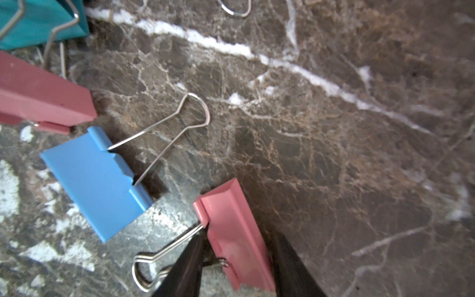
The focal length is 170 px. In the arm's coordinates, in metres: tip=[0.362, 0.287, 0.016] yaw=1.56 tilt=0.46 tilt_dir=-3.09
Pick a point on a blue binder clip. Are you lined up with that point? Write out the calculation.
Blue binder clip: pixel (93, 172)
Where the gripper would land: (236, 243)
Error right in the picture ≈ -0.073 m
Error up in the picture ≈ 0.039 m
Picture right, in the arm's axes = (cos(yaw), sin(yaw)) = (cos(1.56), sin(1.56)) = (0.011, 1.000)
Picture up, in the arm's axes = (-sin(yaw), cos(yaw)) = (-1.000, 0.011)
Move = error right × picture right + error up × picture up = -0.073 × (0.011, 1.000) + 0.039 × (-1.000, 0.011) = (-0.040, -0.073) m
Goal = tip + move = (0.362, 0.287) + (-0.040, -0.073) = (0.322, 0.214) m
Distance to move = √((-0.040)² + (-0.073)²) = 0.083 m
Lined up (within 0.02 m)? 0.083 ≥ 0.02, so no
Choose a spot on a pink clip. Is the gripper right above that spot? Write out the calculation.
Pink clip: pixel (221, 207)
Where the gripper would land: (236, 243)
Error right in the picture ≈ -0.007 m
Error up in the picture ≈ 0.023 m
Picture right, in the arm's axes = (cos(yaw), sin(yaw)) = (cos(1.56), sin(1.56)) = (0.011, 1.000)
Picture up, in the arm's axes = (-sin(yaw), cos(yaw)) = (-1.000, 0.011)
Move = error right × picture right + error up × picture up = -0.007 × (0.011, 1.000) + 0.023 × (-1.000, 0.011) = (-0.023, -0.007) m
Goal = tip + move = (0.362, 0.287) + (-0.023, -0.007) = (0.339, 0.280) m
Distance to move = √((-0.023)² + (-0.007)²) = 0.024 m
Lined up (within 0.02 m)? 0.024 ≥ 0.02, so no
